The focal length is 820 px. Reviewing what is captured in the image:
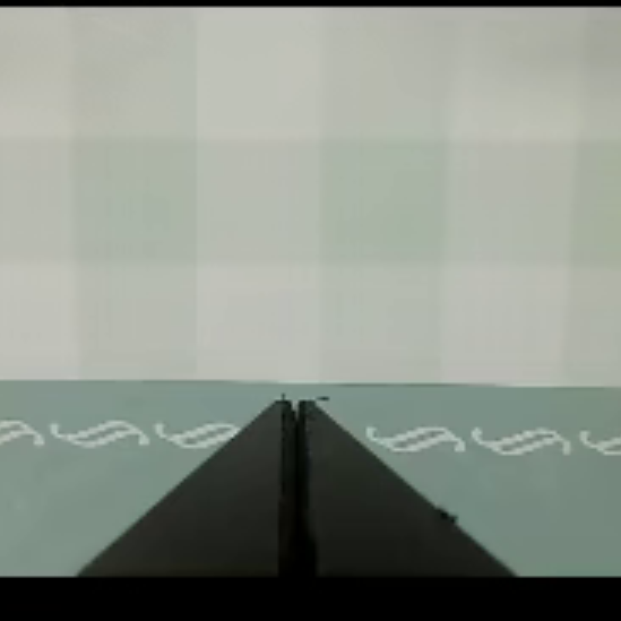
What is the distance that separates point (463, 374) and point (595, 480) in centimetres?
5.6

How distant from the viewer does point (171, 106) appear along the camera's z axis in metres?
0.26

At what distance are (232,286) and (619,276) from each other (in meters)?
0.12

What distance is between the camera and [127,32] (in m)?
0.25

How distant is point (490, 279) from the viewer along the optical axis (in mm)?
258

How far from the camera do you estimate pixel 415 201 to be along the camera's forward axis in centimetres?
25.6

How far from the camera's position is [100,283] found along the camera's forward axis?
0.867 feet

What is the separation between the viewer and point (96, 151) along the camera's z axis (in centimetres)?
25.8

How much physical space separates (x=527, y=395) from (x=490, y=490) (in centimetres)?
3.4

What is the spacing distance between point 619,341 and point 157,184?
0.15m

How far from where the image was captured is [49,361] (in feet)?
0.88

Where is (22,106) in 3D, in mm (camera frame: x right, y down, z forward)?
(-91, -64, 257)

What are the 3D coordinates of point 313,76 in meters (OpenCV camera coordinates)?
(0.001, -0.072, 0.251)

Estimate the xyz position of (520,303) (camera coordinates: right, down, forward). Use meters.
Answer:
(0.067, -0.002, 0.259)

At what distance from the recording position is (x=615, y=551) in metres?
0.27

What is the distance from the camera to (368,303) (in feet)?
0.86

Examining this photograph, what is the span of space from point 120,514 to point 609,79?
21.0 cm
